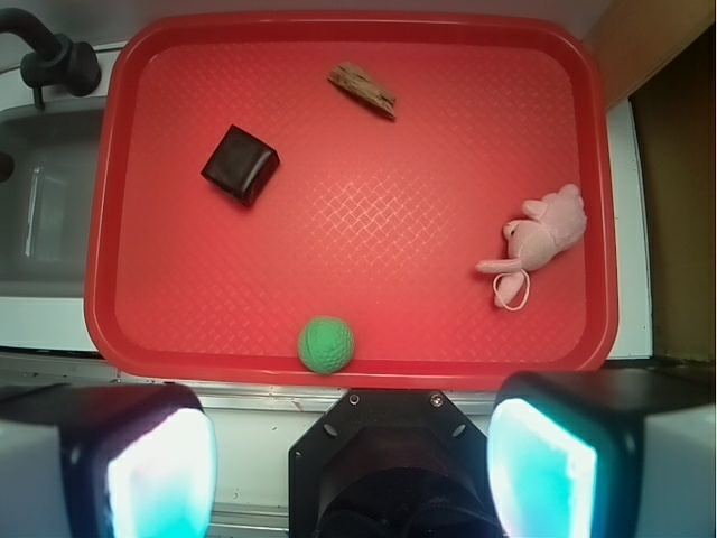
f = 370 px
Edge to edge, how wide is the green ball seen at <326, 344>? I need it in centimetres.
4 cm.
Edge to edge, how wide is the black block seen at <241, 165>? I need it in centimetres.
5 cm.
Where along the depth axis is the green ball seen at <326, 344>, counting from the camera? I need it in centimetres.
26 cm.
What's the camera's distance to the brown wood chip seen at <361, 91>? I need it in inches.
12 in.
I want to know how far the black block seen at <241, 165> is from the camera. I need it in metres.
0.28 m.
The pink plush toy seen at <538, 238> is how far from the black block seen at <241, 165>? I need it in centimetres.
23 cm.
